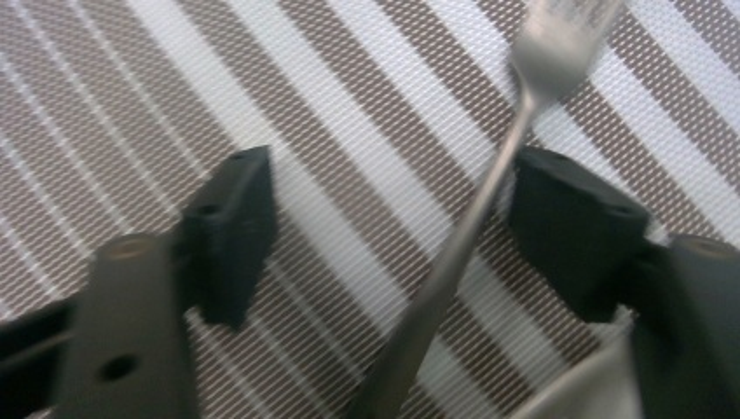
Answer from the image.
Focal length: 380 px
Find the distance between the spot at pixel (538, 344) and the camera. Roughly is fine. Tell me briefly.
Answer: Roughly 100 millimetres.
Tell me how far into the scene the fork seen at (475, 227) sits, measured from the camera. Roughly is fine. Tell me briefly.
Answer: Approximately 96 millimetres.
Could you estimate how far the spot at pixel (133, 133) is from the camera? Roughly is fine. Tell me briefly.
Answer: Around 102 millimetres.
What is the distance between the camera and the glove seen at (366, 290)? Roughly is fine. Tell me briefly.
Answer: I'd need a view that shows the glove, and this one doesn't.
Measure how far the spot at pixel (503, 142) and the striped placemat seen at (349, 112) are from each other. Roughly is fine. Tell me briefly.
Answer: My estimate is 43 millimetres.
